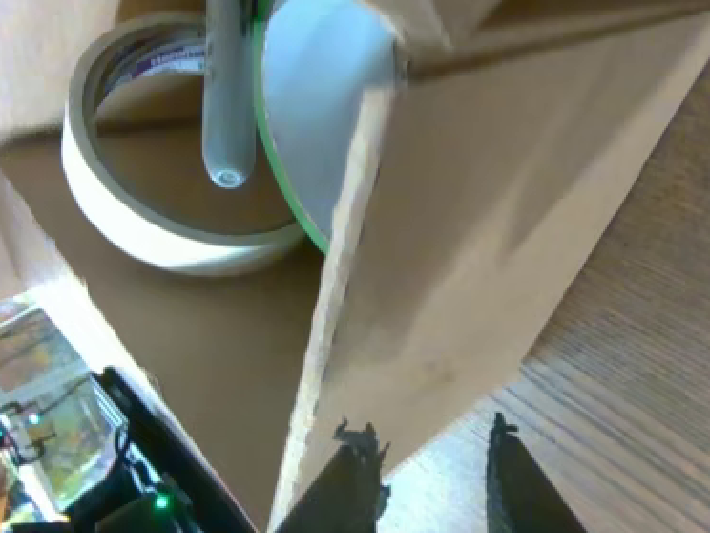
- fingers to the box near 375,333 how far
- 2.3 centimetres
